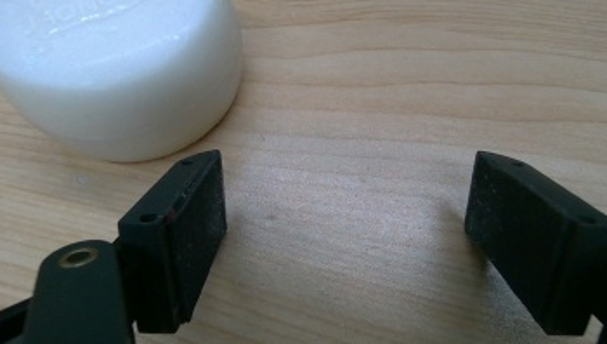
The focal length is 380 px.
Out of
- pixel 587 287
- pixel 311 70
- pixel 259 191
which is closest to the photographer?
pixel 587 287

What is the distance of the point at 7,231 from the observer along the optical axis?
10.8 cm

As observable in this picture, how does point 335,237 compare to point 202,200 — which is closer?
point 202,200

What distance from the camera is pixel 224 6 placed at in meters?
0.104

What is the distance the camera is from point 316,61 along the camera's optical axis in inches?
5.27

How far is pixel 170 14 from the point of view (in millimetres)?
95

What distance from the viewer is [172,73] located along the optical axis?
0.307 ft

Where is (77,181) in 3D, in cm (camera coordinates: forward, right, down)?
(11.4, -6.8, 0.3)

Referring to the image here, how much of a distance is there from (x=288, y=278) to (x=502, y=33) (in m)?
0.119

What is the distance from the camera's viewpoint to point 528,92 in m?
0.126

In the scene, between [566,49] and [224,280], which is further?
[566,49]

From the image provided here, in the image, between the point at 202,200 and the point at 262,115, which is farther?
the point at 262,115

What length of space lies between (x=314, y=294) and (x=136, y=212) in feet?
0.170

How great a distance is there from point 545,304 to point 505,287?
34mm

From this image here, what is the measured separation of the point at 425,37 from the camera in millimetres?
138

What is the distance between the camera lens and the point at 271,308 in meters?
0.097

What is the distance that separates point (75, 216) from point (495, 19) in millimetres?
160

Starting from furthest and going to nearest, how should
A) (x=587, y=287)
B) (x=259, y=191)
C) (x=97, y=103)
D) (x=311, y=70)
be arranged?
(x=311, y=70) → (x=259, y=191) → (x=97, y=103) → (x=587, y=287)

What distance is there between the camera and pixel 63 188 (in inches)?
4.47

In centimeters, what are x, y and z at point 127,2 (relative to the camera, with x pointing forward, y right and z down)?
(9.7, -4.5, -4.4)

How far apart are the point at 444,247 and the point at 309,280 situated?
0.038m

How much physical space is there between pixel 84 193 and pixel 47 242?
0.016m

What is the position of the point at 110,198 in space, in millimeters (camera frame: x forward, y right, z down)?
(112, -56, 8)
